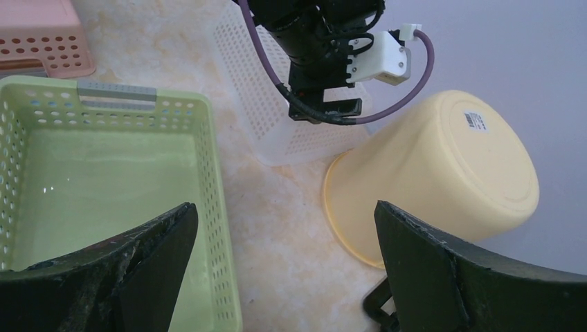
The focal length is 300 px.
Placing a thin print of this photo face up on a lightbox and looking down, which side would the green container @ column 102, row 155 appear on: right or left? Left.
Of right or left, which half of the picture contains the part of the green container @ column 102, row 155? Left.
